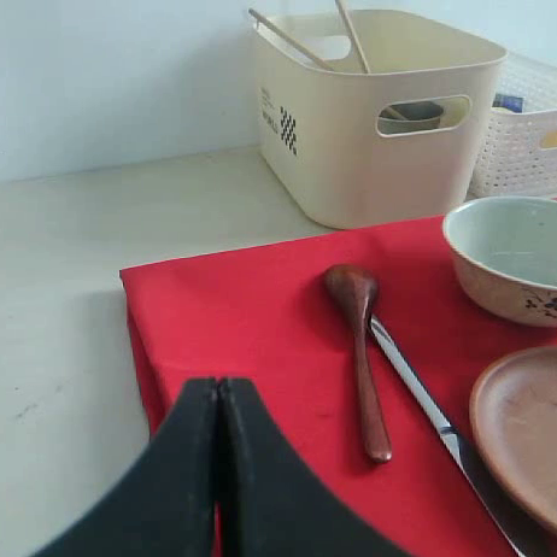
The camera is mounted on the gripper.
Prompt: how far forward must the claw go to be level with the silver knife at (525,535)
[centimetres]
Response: 12.1 centimetres or so.

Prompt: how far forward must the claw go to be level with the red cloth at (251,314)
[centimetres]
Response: 28.6 centimetres or so.

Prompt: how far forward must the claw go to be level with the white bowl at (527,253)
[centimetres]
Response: 33.0 centimetres or so.

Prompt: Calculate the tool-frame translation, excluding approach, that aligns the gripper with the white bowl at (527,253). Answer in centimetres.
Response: The sideways and vertical offset from the gripper's axis to the white bowl at (527,253) is 23.6 centimetres to the right and 8.2 centimetres down.

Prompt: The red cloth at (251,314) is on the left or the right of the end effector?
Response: That's right.

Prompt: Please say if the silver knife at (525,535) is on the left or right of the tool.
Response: The silver knife at (525,535)? right.

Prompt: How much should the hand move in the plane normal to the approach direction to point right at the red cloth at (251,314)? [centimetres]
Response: Aligning the claw with the red cloth at (251,314) in the tool frame takes 2.4 centimetres to the right and 11.3 centimetres down.

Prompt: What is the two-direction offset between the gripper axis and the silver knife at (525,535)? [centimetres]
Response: In the gripper frame, pointing the fingers straight at the silver knife at (525,535) calls for a shift of 14.6 centimetres to the right and 15.1 centimetres down.

